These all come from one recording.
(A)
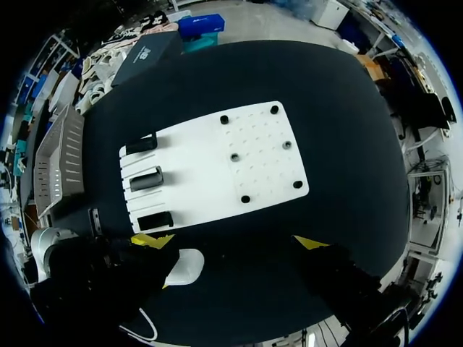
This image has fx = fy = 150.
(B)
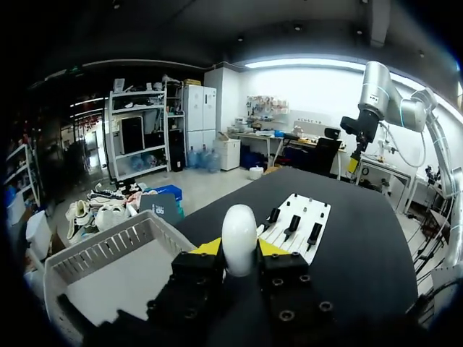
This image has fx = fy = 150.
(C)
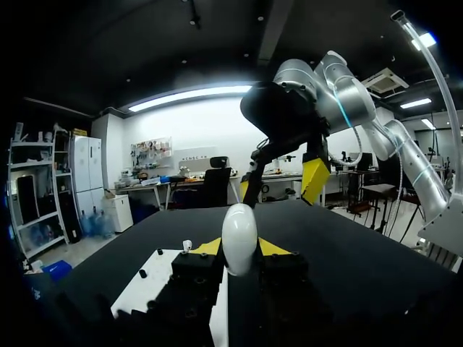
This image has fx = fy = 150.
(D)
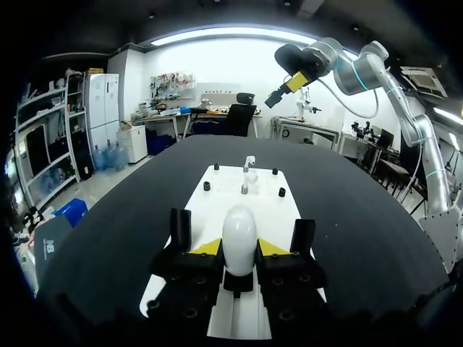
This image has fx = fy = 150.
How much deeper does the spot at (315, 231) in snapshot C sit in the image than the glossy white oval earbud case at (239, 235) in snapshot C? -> by 9.7 in
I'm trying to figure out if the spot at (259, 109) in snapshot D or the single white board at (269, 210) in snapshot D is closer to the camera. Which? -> The closer one is the single white board at (269, 210) in snapshot D.
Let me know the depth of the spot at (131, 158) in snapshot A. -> Approximately 8.6 in.
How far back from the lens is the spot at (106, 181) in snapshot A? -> Close to 8.9 in.
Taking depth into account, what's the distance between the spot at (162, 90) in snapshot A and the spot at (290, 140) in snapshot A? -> Around 9.9 in, point to point.
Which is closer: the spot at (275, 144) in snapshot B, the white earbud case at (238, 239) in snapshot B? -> I'd say the white earbud case at (238, 239) in snapshot B.
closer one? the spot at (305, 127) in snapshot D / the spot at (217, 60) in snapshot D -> Should be the spot at (305, 127) in snapshot D.
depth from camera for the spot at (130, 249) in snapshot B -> Maybe 10.3 in.
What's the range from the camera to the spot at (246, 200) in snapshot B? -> It's about 20.8 in away.
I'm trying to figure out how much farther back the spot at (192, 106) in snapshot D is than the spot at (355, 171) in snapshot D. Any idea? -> Roughly 92.3 in.
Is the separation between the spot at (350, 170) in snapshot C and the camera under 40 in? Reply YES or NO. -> NO
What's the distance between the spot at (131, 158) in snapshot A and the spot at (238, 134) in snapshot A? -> Estimated: 7.3 in.
